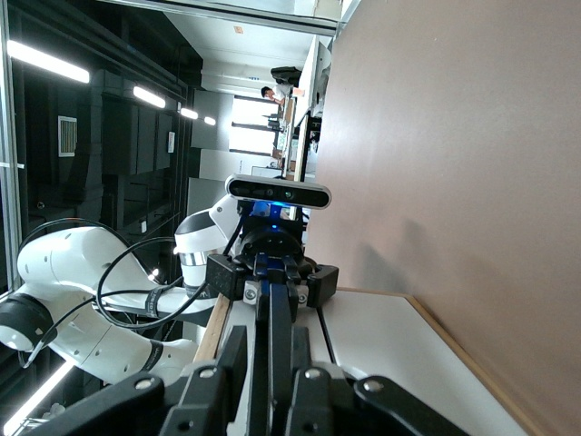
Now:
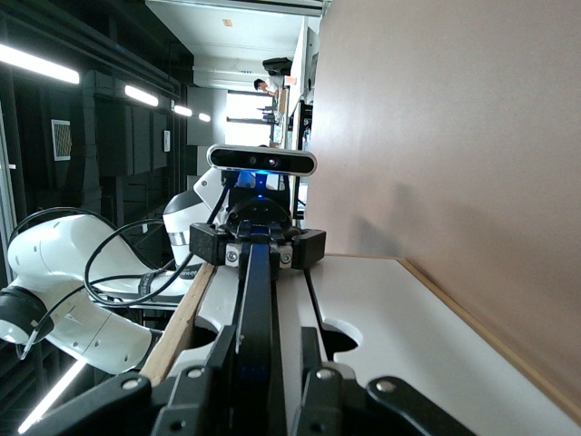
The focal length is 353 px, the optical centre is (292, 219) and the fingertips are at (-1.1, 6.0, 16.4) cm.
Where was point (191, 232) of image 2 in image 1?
[207, 263]
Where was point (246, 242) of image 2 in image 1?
[264, 280]
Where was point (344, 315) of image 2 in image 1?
[357, 360]
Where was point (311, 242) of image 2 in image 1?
[326, 280]
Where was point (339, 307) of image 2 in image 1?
[351, 350]
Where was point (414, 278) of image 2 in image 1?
[422, 319]
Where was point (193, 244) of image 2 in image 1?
[210, 276]
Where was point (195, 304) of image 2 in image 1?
[215, 344]
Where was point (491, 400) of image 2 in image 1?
out of view
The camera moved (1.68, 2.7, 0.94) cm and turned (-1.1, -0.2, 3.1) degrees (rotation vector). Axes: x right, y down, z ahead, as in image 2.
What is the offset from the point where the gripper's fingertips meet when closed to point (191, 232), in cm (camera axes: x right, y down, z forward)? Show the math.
Match in image 1: (207, 263)
Lens distortion: small
Corrected for the turn = (207, 263) rotated by (1.1, 0.2, -3.1) degrees = (211, 261)
Parallax in y = 261 − 232 = 29 px
Pixels from centre = 261 − 219 = 42 px
Depth = (focal length × move down − pixels from centre × move ahead) / parallax = (353 × 2.7 − 42 × 0.94) / 29 = (953.1 − 39.48) / 29 = 913.62 / 29 = 31.5 cm
Right of the camera = (x − centre x) × depth / focal length = (191 − 292) × 31.5 / 353 = -9.0 cm
Down from the camera = (y − centre y) × depth / focal length = (232 − 219) × 31.5 / 353 = 1.2 cm
Offset = (right, down, depth) − fingertips = (-9.0, 1.2, 31.5) − (-1.1, 6.0, 16.4) = (-7.9, -4.8, 15.1) cm
Between the fingers? no
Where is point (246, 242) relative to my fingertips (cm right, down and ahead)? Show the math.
Match in image 1: (264, 280)
Lens distortion: small
Corrected for the turn = (264, 280) rotated by (1.1, 0.2, -3.1) degrees = (268, 274)
Parallax in y = 274 − 242 = 32 px
Pixels from centre = 274 − 219 = 55 px
Depth = (focal length × move down − pixels from centre × move ahead) / parallax = (353 × 2.7 − 55 × 0.94) / 32 = (953.1 − 51.7) / 32 = 901.4 / 32 = 28.2 cm
Right of the camera = (x − centre x) × depth / focal length = (246 − 292) × 28.2 / 353 = -3.7 cm
Down from the camera = (y − centre y) × depth / focal length = (242 − 219) × 28.2 / 353 = 1.8 cm
Offset = (right, down, depth) − fingertips = (-3.7, 1.8, 28.2) − (-1.1, 6.0, 16.4) = (-2.6, -4.2, 11.8) cm
Between the fingers? no
